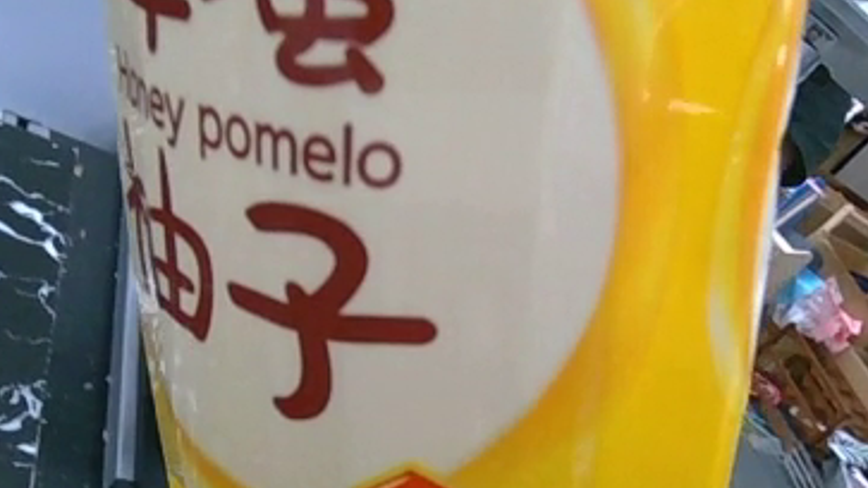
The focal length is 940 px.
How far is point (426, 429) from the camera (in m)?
0.070
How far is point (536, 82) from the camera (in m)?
0.060
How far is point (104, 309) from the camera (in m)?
0.604
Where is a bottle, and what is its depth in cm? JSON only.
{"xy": [453, 49], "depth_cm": 5.9}
